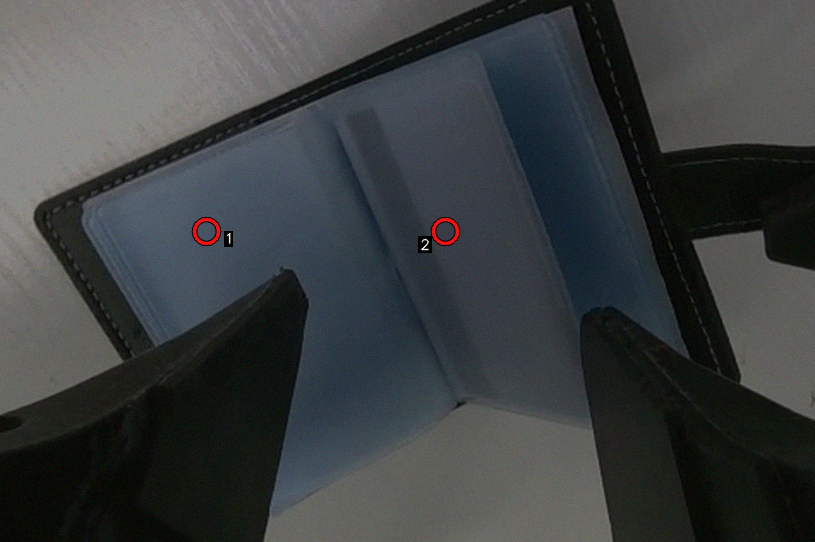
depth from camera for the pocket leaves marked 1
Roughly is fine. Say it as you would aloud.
six inches

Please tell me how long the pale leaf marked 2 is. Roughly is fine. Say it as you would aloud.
four inches

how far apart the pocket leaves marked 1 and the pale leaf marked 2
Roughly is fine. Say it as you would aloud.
two inches

